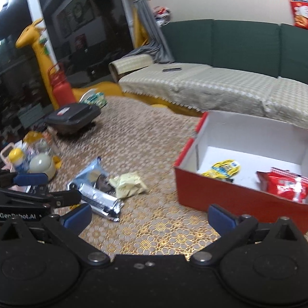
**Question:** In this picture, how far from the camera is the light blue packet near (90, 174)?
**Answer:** 41.6 cm

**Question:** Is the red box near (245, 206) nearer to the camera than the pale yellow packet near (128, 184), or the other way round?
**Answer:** the red box

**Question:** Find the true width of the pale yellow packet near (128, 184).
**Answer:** 6.2 cm

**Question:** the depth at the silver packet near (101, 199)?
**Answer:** 36.8 cm

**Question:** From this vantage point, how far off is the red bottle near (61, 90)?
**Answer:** 72.7 cm

